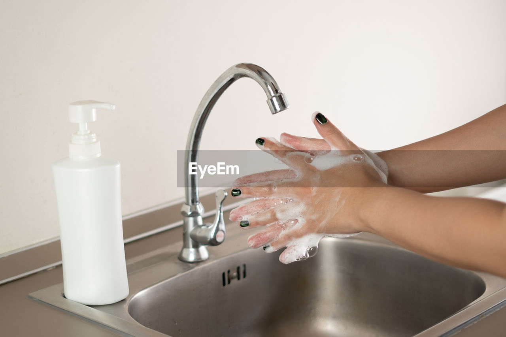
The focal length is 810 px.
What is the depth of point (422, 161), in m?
0.940
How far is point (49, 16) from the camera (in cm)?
95.1
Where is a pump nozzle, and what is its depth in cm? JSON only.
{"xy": [84, 135], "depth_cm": 83.1}
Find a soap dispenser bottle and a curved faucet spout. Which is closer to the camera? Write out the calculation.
Soap dispenser bottle: at (90, 216), depth ~ 83.3 cm
Curved faucet spout: at (193, 144), depth ~ 95.9 cm
Comparison: 83.3 < 95.9
Closer to the camera: soap dispenser bottle
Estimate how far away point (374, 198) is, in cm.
78.7
